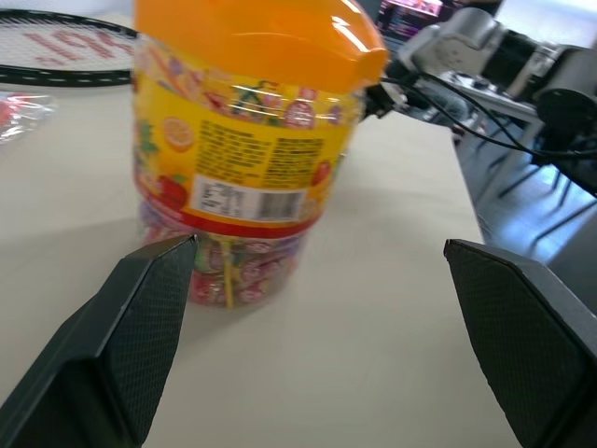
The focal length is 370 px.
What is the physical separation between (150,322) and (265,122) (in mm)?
125

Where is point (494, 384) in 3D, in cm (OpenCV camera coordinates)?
(4.1, 3.3, 7.6)

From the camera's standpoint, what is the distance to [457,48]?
0.41 metres

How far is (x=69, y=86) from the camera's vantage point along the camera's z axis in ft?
1.47

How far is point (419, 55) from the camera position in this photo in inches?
17.15

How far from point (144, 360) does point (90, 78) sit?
0.50 metres

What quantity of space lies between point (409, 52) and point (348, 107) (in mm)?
318

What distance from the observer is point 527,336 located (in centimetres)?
6.8

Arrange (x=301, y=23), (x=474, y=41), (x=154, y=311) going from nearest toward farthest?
1. (x=154, y=311)
2. (x=301, y=23)
3. (x=474, y=41)

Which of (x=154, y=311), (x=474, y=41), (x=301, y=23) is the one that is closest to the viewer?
(x=154, y=311)

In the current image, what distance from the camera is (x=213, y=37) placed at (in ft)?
0.52

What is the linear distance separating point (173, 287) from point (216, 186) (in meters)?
0.12

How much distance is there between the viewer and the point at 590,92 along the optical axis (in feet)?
1.18

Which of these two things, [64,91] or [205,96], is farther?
[64,91]

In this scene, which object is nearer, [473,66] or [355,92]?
[355,92]

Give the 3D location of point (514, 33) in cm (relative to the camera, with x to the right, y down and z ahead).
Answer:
(23.5, -20.8, 39.4)

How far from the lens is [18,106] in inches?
14.83

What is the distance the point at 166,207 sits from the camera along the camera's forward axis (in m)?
0.22

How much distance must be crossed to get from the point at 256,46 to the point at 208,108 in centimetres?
3.7

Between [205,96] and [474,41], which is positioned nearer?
[205,96]

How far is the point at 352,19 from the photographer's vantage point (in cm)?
16.6

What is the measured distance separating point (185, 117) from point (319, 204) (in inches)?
3.65

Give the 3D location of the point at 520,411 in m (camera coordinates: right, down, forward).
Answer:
(0.042, 0.035, 0.069)
